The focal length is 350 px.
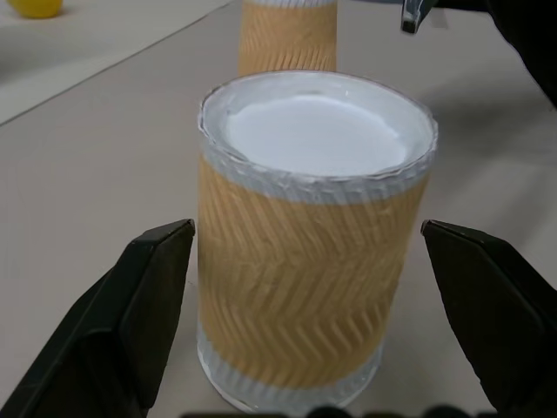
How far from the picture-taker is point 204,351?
0.359 ft

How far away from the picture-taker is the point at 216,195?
3.03 inches

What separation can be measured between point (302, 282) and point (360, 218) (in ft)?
0.063

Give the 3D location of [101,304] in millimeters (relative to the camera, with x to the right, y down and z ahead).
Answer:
(-32, 17, 61)

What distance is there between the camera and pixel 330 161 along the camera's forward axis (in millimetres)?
77

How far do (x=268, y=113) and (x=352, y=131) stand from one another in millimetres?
24

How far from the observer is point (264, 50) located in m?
0.179

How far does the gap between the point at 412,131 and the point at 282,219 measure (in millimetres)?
45

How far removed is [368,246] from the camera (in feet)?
0.247

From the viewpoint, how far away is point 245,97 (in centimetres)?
9.9

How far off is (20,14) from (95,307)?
584 millimetres

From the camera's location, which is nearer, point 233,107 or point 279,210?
point 279,210

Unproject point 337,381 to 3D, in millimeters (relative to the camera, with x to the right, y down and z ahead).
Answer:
(16, 49, 96)

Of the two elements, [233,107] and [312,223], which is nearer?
[312,223]

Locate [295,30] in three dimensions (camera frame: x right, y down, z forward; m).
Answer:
(0.008, -0.090, 0.171)

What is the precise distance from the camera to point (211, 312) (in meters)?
0.093

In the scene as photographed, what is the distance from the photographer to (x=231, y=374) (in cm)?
9.8

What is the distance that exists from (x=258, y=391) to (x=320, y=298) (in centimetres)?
4.0

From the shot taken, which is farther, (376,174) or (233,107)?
(233,107)

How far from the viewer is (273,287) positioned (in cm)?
7.7

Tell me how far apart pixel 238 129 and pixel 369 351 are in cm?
7.1
